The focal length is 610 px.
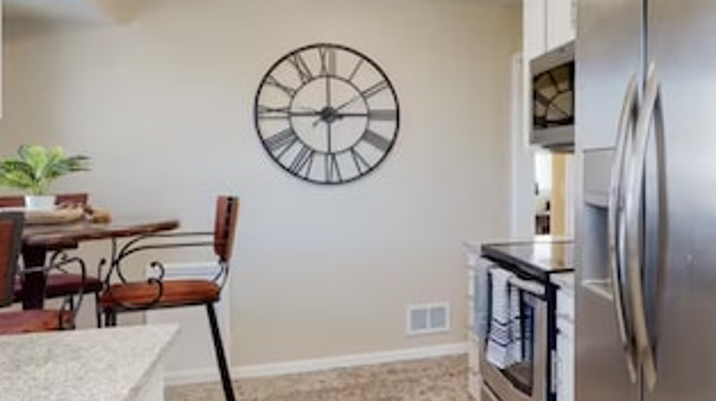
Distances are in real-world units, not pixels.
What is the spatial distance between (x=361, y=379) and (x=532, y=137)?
6.22 ft

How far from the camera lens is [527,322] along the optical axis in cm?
225

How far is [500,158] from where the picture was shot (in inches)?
169

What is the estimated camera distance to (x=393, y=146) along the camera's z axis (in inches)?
163

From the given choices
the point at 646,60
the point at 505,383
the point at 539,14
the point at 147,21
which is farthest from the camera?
the point at 147,21

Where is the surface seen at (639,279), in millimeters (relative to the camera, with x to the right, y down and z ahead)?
(606, 168, 1237)

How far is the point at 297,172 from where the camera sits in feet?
13.3

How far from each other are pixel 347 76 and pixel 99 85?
4.82 ft

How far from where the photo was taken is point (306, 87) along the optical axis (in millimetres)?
4037

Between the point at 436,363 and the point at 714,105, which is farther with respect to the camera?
the point at 436,363

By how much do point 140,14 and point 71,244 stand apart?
83.7 inches

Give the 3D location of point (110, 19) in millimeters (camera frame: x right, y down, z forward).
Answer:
(-1368, -1029, 3730)

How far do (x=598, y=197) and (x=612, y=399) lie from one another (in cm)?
52

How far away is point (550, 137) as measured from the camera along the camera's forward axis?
2682 mm

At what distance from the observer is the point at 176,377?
3881 mm

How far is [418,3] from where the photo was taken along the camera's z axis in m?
4.17

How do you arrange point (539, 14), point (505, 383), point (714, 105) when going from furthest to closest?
point (539, 14)
point (505, 383)
point (714, 105)

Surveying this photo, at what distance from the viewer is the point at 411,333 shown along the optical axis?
4197 millimetres

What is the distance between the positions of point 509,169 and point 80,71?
277 cm

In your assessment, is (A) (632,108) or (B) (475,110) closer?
(A) (632,108)

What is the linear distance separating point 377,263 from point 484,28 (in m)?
1.81

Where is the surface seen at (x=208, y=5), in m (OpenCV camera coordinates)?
(-0.88, -1.20, 3.95)

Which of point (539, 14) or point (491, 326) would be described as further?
point (539, 14)
